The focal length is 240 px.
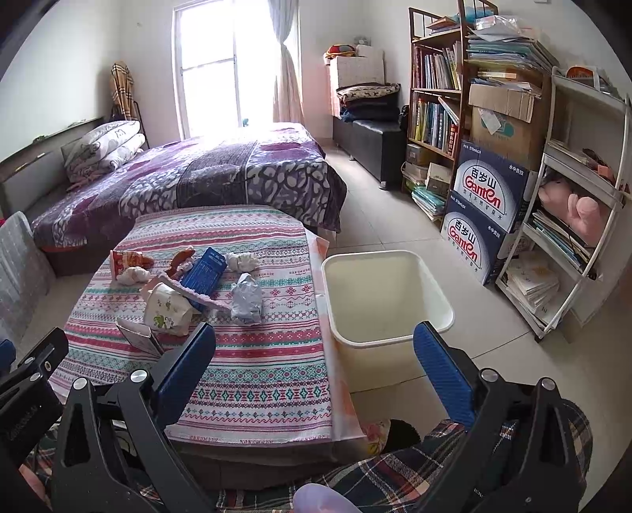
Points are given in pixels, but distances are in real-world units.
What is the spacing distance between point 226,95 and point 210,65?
0.470m

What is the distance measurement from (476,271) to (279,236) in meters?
0.766

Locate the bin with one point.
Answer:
(389, 339)

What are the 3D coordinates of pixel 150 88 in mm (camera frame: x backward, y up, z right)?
(-1815, 1971, -1930)

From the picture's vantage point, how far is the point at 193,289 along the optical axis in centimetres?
39.0

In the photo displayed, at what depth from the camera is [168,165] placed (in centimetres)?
95.4

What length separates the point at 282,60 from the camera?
193.0 cm

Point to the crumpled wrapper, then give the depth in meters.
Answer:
[247,299], 0.363 meters

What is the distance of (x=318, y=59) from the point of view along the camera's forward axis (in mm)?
1982

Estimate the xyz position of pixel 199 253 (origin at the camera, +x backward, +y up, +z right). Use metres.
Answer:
(-0.532, 0.011, -0.277)

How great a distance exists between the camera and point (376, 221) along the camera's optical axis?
3.803 feet

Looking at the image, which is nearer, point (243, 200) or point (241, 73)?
point (243, 200)

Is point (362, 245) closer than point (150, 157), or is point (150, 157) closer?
point (362, 245)

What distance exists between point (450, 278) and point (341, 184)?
54.0 centimetres

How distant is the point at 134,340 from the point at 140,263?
24.3 cm

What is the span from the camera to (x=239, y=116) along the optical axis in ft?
7.735

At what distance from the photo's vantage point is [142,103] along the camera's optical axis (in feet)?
6.191

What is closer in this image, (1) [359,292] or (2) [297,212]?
(1) [359,292]

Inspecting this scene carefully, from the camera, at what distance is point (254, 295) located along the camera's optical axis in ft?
1.240
